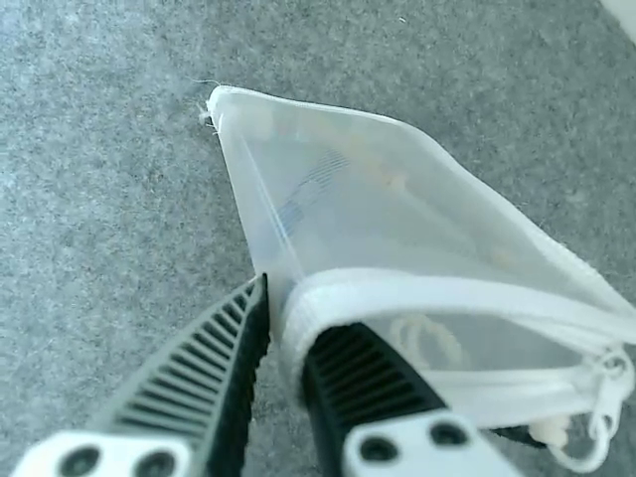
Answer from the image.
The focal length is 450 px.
Q1. What's the camera depth reading for the spot at x=404, y=25? Use meters. A rough figure will do.
A1. 0.29 meters

Q2. what is distance of the spot at x=79, y=421 to the camera
Use meters. A rough figure will do.
A2. 0.25 meters

Q3. Along the viewing direction, how far away is the spot at x=384, y=369? Use meters. A rough figure will do.
A3. 0.09 meters

Q4. How long would a straight line from the spot at x=488, y=83 to the spot at x=77, y=182 be? Use meters. A rough figure will do.
A4. 0.26 meters

Q5. The spot at x=488, y=83 is less than 0.45 meters from camera, true? (yes/no)
A5. Yes

Q6. What's the distance from my viewpoint to the spot at x=329, y=29? Use meters. A rough figure will do.
A6. 0.28 meters

Q7. If I'm looking through this camera, how far away is the spot at x=64, y=139? Use meters. A rough figure will do.
A7. 0.25 meters

